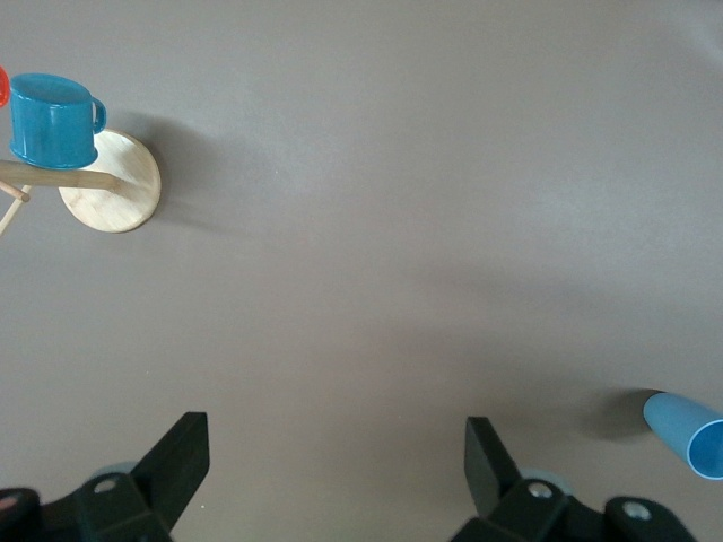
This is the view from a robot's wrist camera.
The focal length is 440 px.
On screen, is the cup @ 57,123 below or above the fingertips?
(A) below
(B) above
(B)
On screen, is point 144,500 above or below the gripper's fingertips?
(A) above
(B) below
(B)
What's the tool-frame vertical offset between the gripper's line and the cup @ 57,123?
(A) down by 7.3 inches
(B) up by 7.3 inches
(B)
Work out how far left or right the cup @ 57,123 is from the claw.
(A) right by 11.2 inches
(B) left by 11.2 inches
(B)
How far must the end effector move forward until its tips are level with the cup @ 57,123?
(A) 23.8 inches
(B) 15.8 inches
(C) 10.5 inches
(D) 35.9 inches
(C)
